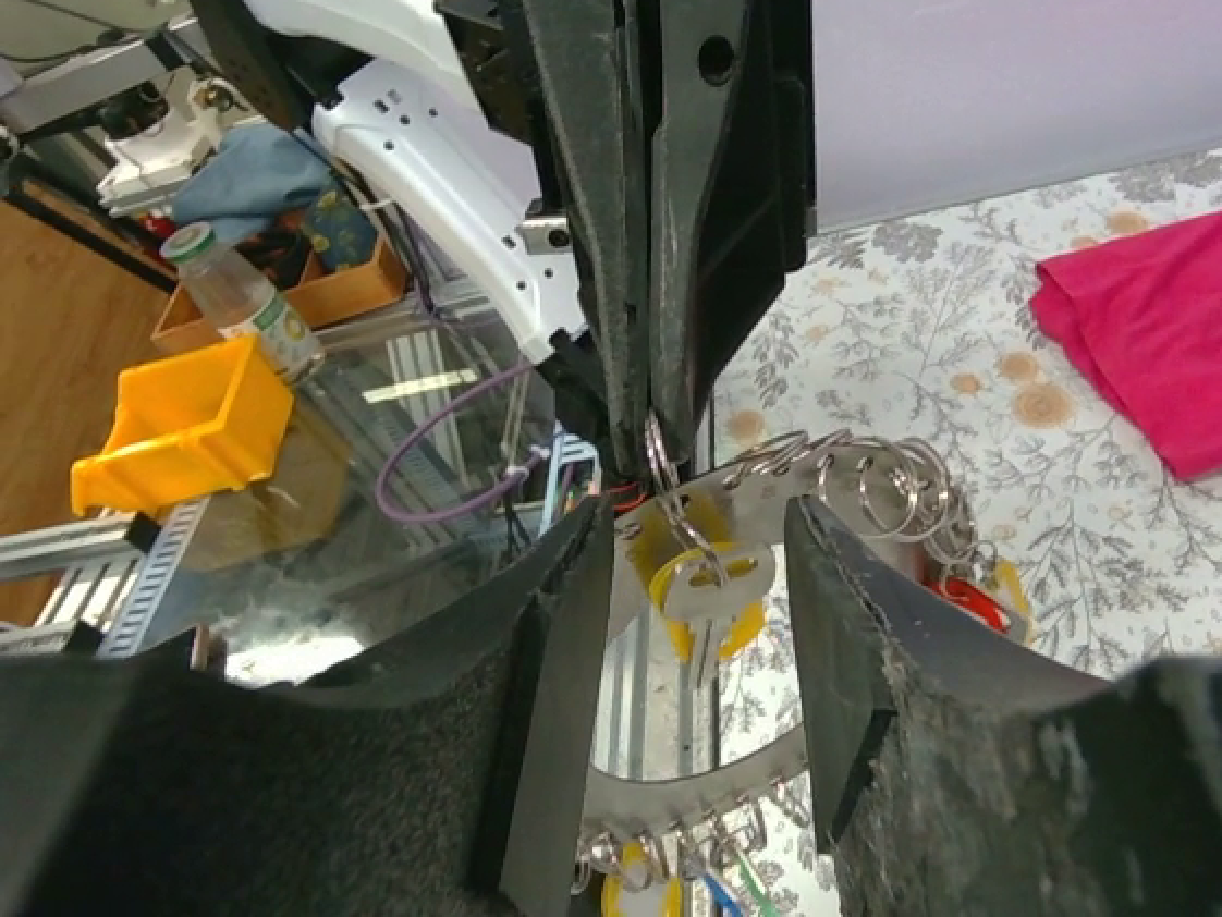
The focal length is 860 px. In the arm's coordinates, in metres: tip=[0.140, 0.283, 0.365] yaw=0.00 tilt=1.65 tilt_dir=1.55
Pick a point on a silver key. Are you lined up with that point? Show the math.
Silver key: pixel (704, 602)
Where the gripper would land if it went straight down: (746, 607)
Gap right in the picture ≈ -0.008 m
Gap up in the picture ≈ 0.002 m
Picture right, in the arm's axes = (cos(yaw), sin(yaw)) = (cos(0.00), sin(0.00)) = (1.000, 0.000)
Picture up, in the arm's axes = (-sin(yaw), cos(yaw)) = (0.000, 1.000)
Move = gap right × picture right + gap up × picture up = -0.008 × (1.000, 0.000) + 0.002 × (0.000, 1.000) = (-0.008, 0.002) m
Target = tip + move = (0.140, 0.283) + (-0.008, 0.002) = (0.132, 0.285) m
Length of the move = √((-0.008)² + 0.002²) = 0.008 m
Lined up (within 0.02 m)? 0.008 < 0.02, so yes
